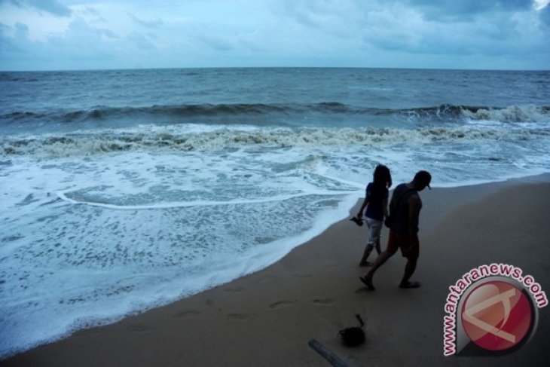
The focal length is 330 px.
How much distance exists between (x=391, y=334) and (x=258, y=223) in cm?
319

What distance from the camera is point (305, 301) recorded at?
3.96m

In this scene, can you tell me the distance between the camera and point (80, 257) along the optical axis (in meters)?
5.06

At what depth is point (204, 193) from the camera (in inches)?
303

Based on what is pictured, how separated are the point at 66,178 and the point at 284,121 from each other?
40.5ft

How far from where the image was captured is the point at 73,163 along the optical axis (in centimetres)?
1070

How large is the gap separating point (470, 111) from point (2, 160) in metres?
25.2

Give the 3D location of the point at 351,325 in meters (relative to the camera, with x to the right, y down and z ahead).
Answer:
(0.81, 1.51, 3.55)

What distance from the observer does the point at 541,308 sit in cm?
378

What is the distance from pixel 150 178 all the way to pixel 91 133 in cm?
916

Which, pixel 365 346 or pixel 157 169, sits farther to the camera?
pixel 157 169

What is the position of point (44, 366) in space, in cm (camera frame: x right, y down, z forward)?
(-217, 172, 315)

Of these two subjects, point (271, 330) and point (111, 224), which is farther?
point (111, 224)

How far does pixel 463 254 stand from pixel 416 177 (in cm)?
216

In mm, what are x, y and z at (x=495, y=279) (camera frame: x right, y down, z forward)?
(2312, 1012, 3508)

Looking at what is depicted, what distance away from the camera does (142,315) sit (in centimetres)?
379

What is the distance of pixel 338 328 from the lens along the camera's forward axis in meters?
3.52

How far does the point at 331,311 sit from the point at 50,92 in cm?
3711

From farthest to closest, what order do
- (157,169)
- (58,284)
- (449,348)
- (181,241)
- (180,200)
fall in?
1. (157,169)
2. (180,200)
3. (181,241)
4. (58,284)
5. (449,348)

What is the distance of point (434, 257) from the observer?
5.00 m

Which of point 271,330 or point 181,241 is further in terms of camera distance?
point 181,241

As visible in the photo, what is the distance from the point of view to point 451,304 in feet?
12.4

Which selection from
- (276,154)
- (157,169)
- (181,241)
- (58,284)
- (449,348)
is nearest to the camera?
(449,348)
